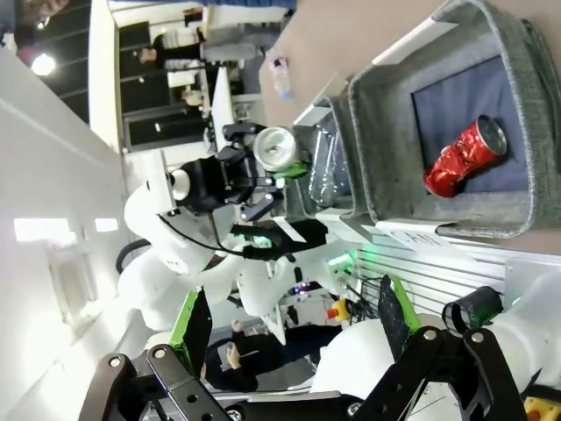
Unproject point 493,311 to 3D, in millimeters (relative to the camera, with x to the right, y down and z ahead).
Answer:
(362, 162, 442)

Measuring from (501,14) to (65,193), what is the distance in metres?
3.560

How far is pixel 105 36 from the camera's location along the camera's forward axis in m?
4.224

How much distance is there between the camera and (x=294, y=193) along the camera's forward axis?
33.50 inches

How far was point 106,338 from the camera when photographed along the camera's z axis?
9.822 ft

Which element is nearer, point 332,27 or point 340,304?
point 332,27

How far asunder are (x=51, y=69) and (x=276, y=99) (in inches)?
190.28

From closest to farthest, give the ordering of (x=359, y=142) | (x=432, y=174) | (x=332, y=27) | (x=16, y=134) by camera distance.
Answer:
1. (x=432, y=174)
2. (x=359, y=142)
3. (x=332, y=27)
4. (x=16, y=134)

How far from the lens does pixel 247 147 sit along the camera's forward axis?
1.415 feet

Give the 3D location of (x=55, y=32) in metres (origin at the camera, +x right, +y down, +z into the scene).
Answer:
(-3.731, -3.059, 3.705)

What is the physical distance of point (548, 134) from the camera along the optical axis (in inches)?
7.84

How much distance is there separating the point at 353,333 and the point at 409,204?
0.244 m

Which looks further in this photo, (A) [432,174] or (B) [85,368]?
(B) [85,368]

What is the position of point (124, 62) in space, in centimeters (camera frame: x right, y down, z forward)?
(-282.6, -277.5, 484.3)

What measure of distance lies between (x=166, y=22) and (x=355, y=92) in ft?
18.897

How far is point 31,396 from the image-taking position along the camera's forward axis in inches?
52.57

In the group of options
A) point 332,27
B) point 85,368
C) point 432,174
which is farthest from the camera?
point 85,368

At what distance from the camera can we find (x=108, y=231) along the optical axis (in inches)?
158.17

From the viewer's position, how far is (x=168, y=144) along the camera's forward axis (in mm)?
5584

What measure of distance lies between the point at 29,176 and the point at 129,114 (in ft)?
11.672

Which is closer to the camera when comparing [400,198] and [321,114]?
[400,198]

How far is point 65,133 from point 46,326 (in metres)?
2.081

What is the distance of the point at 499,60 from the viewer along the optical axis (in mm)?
279
